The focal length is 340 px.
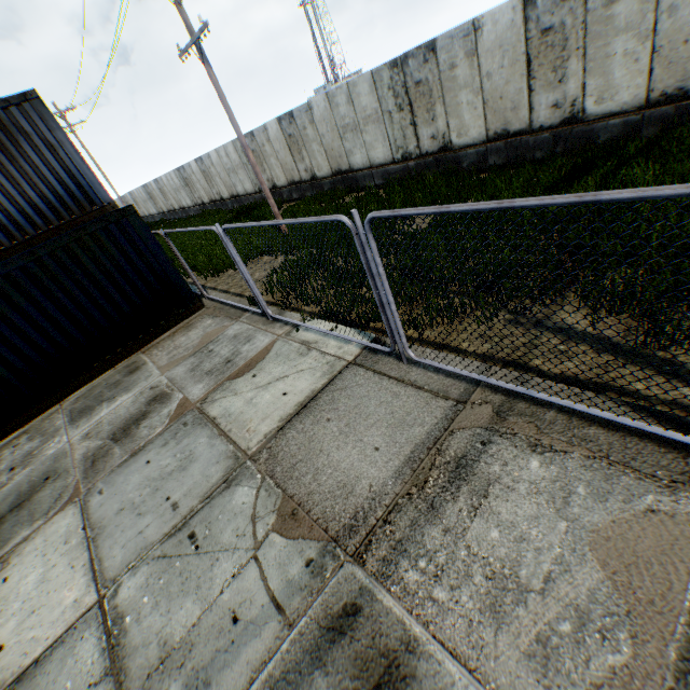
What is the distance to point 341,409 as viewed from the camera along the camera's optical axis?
4625 mm

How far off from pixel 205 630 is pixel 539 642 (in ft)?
8.81

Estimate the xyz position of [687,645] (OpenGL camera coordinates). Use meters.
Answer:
(2.02, -1.77, -2.03)

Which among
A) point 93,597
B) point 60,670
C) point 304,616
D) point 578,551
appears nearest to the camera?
point 578,551

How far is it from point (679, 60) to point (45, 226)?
15.2 meters

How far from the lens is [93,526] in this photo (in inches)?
179

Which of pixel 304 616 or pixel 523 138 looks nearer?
pixel 304 616

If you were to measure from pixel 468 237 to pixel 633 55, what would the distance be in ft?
17.7

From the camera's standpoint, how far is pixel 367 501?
11.3ft

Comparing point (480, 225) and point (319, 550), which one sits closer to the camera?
point (319, 550)

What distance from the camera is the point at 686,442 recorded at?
2715 millimetres

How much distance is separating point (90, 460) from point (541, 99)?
506 inches

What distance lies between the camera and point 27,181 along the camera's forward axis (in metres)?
8.80

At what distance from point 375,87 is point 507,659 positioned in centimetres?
1436

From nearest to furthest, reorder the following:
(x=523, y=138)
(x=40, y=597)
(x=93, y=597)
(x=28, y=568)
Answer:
(x=93, y=597) → (x=40, y=597) → (x=28, y=568) → (x=523, y=138)

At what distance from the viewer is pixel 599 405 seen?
11.1 ft

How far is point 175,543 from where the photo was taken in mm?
3869

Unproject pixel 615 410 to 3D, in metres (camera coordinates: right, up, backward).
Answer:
(2.58, -0.62, -3.29)

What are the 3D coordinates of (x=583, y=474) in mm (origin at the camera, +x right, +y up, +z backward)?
(2041, -1111, -2949)

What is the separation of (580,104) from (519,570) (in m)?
10.6

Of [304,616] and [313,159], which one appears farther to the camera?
[313,159]

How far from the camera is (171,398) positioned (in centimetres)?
645

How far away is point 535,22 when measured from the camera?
26.5 ft
